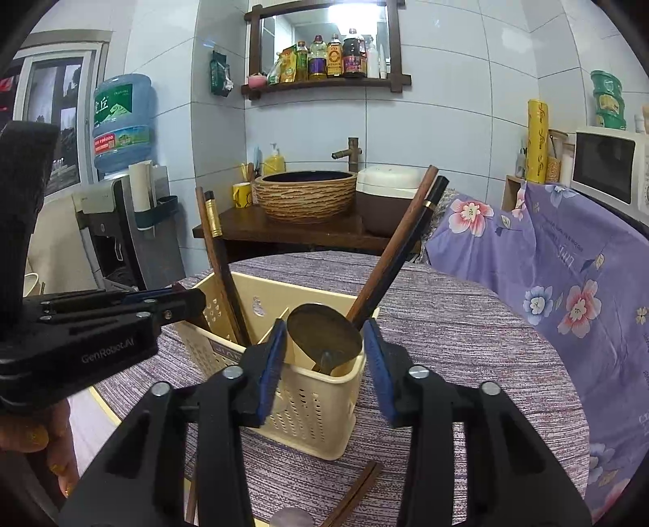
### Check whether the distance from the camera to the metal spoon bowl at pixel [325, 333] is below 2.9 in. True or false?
False.

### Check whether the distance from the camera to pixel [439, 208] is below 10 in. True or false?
False.

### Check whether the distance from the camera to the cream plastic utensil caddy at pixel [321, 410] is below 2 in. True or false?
False.

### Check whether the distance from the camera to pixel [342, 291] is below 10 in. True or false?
False.

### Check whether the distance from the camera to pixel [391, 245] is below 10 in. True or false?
True.

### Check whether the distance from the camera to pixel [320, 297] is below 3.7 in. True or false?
False.

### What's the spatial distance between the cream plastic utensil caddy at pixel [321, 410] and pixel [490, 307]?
14.8 in

